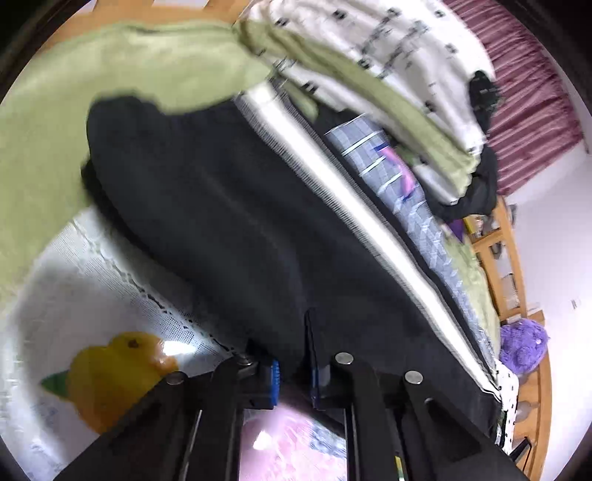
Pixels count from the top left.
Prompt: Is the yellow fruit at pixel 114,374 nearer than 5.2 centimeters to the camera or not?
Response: no

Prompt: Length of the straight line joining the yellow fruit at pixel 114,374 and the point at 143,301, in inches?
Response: Around 1.6 inches, point to point.

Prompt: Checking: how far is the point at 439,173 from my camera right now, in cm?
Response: 37.4 centimeters.

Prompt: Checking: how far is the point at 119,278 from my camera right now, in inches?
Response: 3.5 inches from the camera.

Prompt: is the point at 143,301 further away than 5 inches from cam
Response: no

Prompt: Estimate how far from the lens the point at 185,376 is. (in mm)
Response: Looks like 66 millimeters.

